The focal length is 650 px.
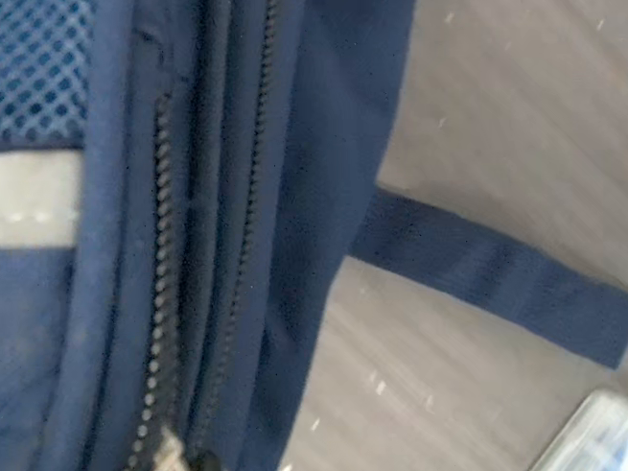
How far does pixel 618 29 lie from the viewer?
9.49 inches

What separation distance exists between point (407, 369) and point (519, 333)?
0.134 ft

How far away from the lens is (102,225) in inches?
2.91

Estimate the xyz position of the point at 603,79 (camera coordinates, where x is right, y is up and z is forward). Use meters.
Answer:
(0.096, 0.052, 0.242)

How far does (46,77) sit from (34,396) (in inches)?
1.48

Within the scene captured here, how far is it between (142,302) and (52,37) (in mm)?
33

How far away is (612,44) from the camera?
24.1 centimetres

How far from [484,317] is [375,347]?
39mm

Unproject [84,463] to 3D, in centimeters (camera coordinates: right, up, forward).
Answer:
(-3.0, -2.7, 8.4)

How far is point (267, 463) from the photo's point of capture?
0.665ft

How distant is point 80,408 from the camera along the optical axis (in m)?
0.080

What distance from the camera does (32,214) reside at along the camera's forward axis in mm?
71

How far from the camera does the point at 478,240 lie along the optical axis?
0.764ft

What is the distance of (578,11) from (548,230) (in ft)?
0.231

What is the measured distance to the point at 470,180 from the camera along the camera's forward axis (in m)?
0.233

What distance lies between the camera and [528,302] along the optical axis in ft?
0.797

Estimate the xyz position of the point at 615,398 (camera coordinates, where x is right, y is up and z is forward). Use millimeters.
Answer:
(98, -49, 262)
